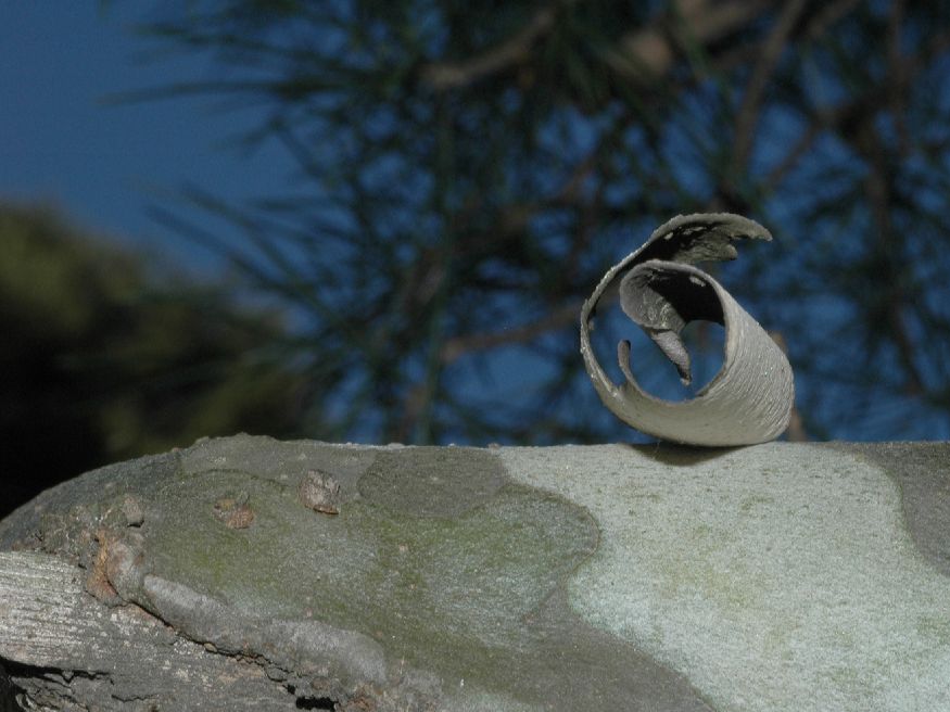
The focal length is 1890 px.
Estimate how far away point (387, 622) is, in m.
0.328
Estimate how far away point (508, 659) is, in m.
0.326
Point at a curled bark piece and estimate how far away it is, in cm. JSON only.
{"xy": [665, 318], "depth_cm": 35.6}
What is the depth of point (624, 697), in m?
0.323
